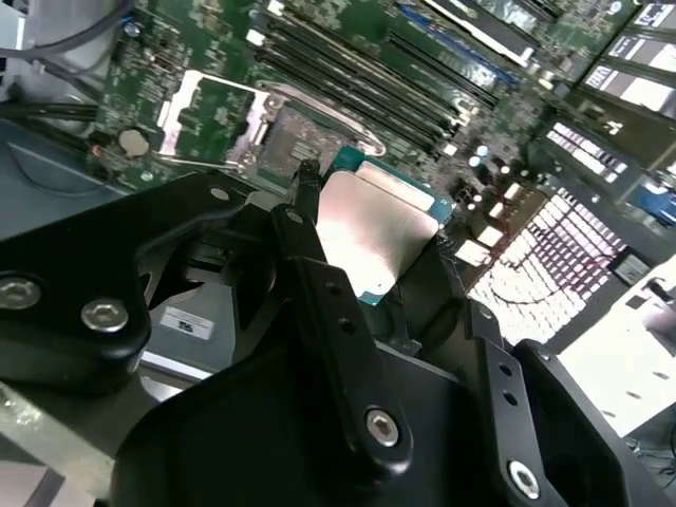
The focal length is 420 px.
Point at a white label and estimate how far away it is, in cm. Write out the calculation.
Position in the image: (176, 319)
Edge pixels: (163, 314), (211, 332)
Span in pixels = √((211 − 163)² + (332 − 314)²) = 51 px
Physical span ≈ 3.0 cm
Depth = focal length × physical span ÷ span in pixels = 420 × 3.0 ÷ 51 = 24.7 cm
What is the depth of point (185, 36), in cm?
26.8
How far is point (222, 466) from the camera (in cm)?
5.5
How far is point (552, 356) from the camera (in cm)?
11.0
